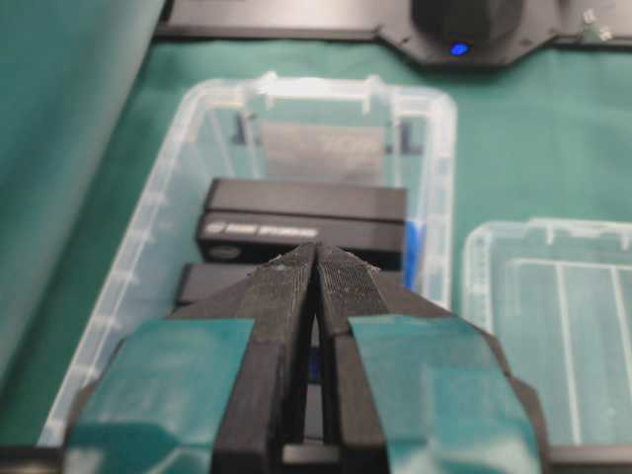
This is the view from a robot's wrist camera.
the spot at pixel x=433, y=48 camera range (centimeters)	66.1
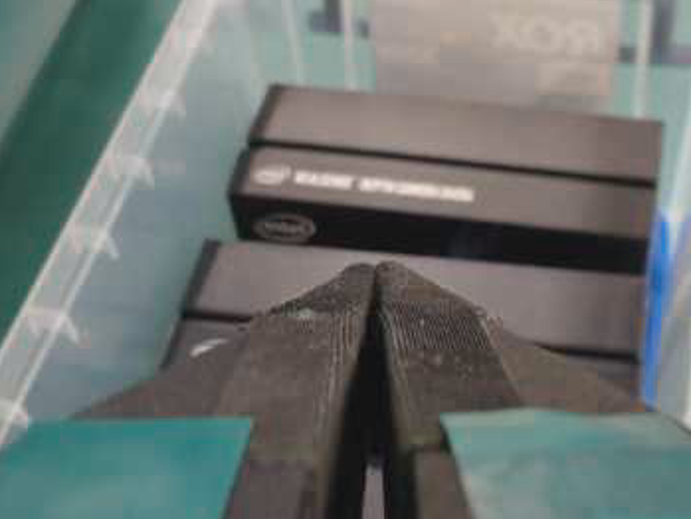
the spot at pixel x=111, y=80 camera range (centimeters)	64.8
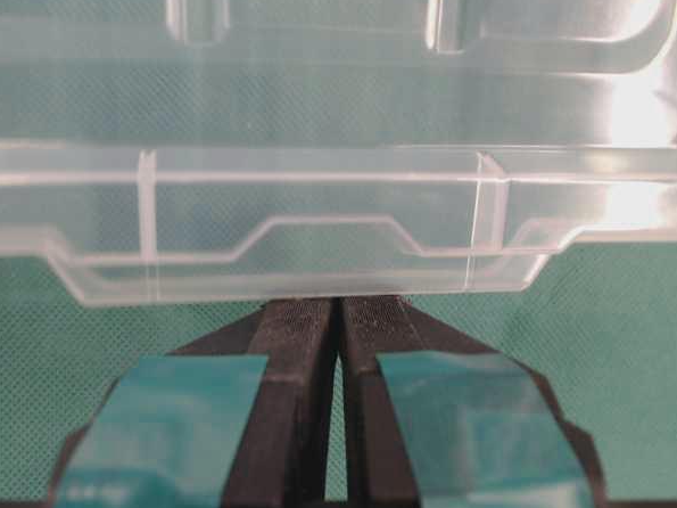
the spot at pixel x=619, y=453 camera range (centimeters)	22.6
